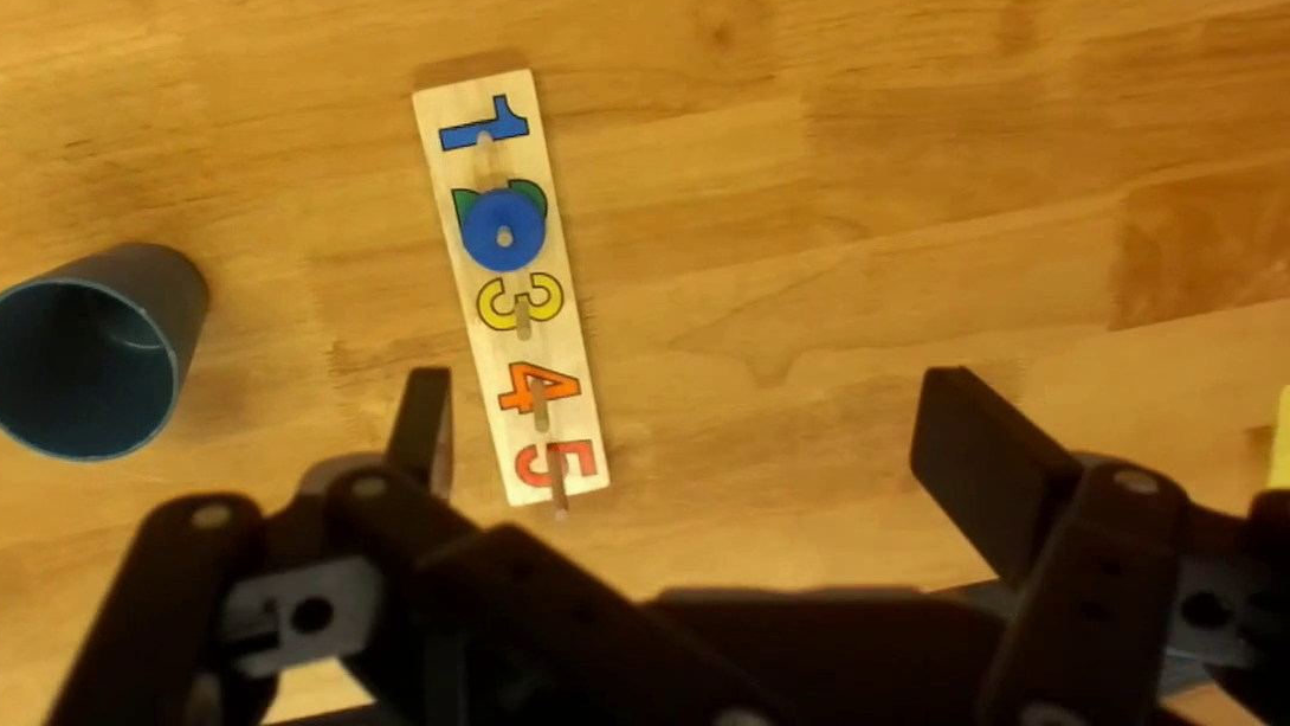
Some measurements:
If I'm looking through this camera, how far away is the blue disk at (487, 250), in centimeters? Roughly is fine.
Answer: 38cm
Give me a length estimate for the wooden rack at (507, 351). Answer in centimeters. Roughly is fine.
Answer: 20cm
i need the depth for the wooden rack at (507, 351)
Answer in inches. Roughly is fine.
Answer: 16in
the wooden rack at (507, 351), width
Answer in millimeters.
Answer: 53mm
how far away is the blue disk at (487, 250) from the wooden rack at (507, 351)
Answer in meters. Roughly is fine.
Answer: 0.05m
